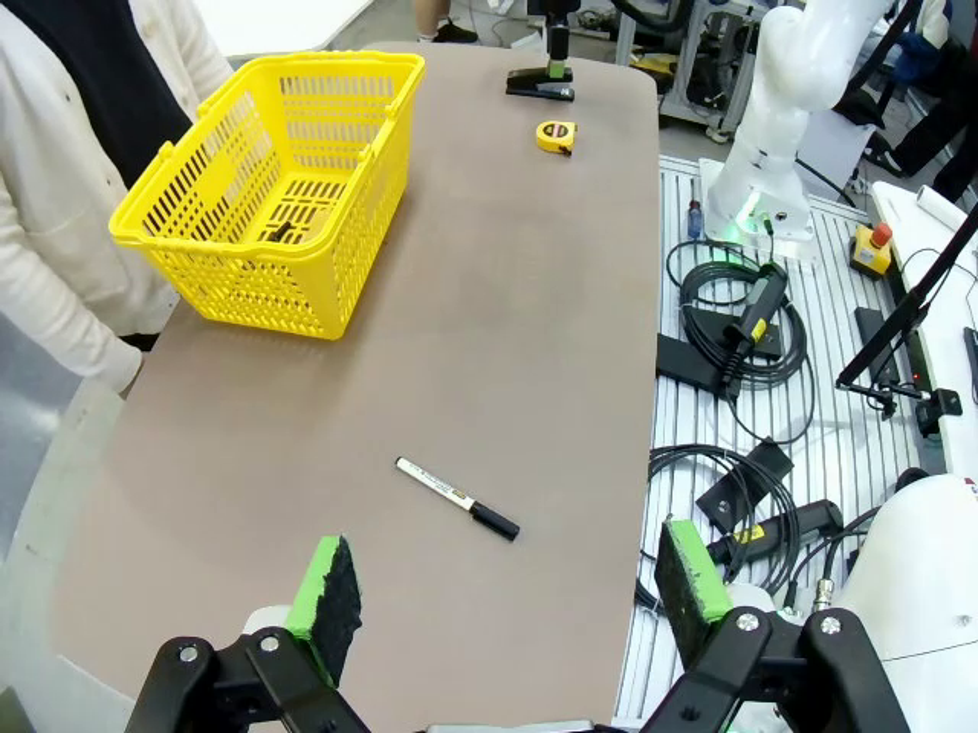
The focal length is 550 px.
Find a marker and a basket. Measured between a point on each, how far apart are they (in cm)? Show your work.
Marker: pixel (483, 515), depth ≈ 50.3 cm
Basket: pixel (263, 214), depth ≈ 70.5 cm
Gap across the image ≈ 46.7 cm
Depth gap = 70.5 - 50.3 = 20.2 cm
Distance = sqrt(gap across the image^2 + depth gap^2) = sqrt(46.7^2 + 20.2^2) = 50.9 cm
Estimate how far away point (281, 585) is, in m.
0.471
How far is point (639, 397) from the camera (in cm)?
58.0
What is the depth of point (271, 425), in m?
0.557
